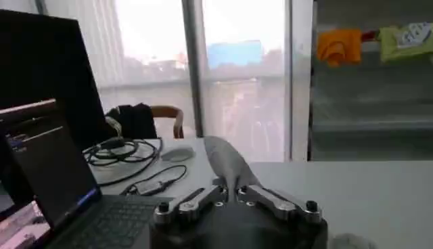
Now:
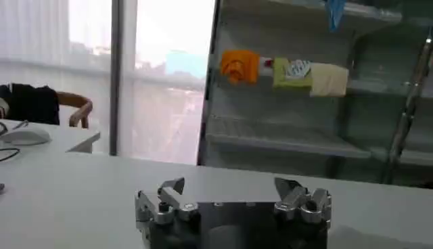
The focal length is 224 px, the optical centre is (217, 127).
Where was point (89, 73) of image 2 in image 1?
[171, 83]
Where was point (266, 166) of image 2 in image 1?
[367, 148]
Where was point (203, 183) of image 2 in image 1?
[374, 179]
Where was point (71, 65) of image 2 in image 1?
[155, 80]
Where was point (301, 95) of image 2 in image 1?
[403, 63]
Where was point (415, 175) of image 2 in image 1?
out of view
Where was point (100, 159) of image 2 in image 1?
[254, 166]
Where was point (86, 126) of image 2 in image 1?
[183, 133]
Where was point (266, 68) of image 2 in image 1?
[371, 42]
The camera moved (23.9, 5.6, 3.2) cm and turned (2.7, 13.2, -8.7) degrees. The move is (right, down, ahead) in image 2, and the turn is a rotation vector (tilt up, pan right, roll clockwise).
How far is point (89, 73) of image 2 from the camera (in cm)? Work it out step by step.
Same point in image 1: (171, 83)
Lens distortion: small
Corrected for the turn = (171, 83) rotated by (-2.7, -13.2, 8.7) degrees = (122, 80)
Parallax in x = 122 - 89 = 33 px
Pixels from centre = 122 - 217 = -95 px
Depth = (focal length * move right - pixels from centre * move ahead) / parallax = (224 * 23.9 - (-95) * 3.2) / 33 = (5353.6 - (-304)) / 33 = 5657.6 / 33 = 171.4 cm
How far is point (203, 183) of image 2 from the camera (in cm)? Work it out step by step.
Same point in image 1: (374, 179)
Lens distortion: small
Corrected for the turn = (374, 179) rotated by (-2.7, -13.2, 8.7) degrees = (299, 201)
Parallax in x = 299 - 203 = 96 px
Pixels from centre = 299 - 217 = 82 px
Depth = (focal length * move right - pixels from centre * move ahead) / parallax = (224 * 23.9 - 82 * 3.2) / 96 = (5353.6 - 262.4) / 96 = 5091.2 / 96 = 53.0 cm
